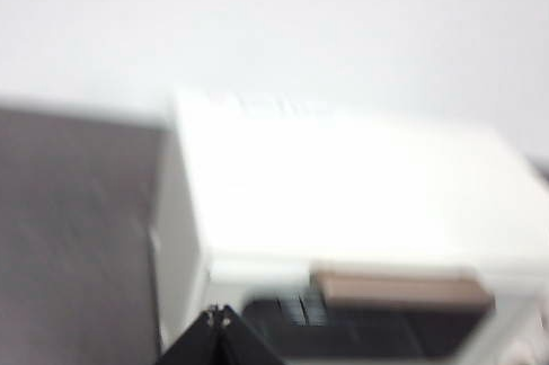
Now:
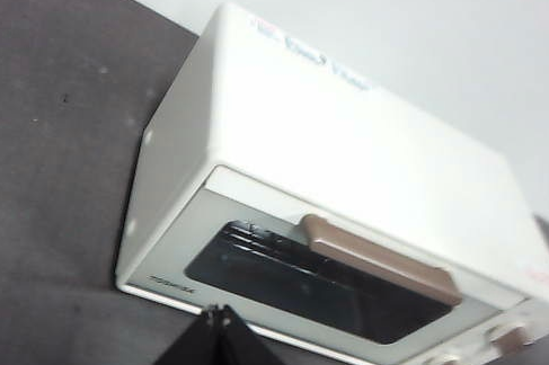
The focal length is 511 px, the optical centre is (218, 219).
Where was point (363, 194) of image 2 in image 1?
[361, 233]
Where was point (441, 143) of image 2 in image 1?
[425, 155]
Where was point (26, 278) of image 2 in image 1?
out of view
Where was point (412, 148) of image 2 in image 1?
[397, 170]
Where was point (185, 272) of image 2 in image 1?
hidden
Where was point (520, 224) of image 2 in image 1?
[531, 205]
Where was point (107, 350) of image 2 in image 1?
out of view
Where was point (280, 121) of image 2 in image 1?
[260, 193]
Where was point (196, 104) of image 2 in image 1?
[182, 203]
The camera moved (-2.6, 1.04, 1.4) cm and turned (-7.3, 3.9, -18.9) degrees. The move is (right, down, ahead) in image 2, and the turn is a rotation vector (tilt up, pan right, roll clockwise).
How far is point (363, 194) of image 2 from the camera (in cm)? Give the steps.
Match in image 1: (361, 233)
Lens distortion: small
Corrected for the turn = (361, 233) rotated by (7.3, -3.9, 18.9) degrees = (323, 208)
Parallax in x = 323 - 363 = -40 px
Pixels from centre = 323 - 218 = 105 px
Depth = (focal length * move right - pixels from centre * move ahead) / parallax = (511 * (-2.6) - 105 * 1.4) / (-40) = (-1328.6 - 147) / (-40) = -1475.6 / (-40) = 36.9 cm
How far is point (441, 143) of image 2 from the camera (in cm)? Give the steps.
Match in image 1: (425, 155)
Lens distortion: small
Corrected for the turn = (425, 155) rotated by (7.3, -3.9, 18.9) degrees = (409, 156)
Parallax in x = 409 - 441 = -32 px
Pixels from centre = 409 - 218 = 191 px
Depth = (focal length * move right - pixels from centre * move ahead) / parallax = (511 * (-2.6) - 191 * 1.4) / (-32) = (-1328.6 - 267.4) / (-32) = -1596 / (-32) = 49.9 cm
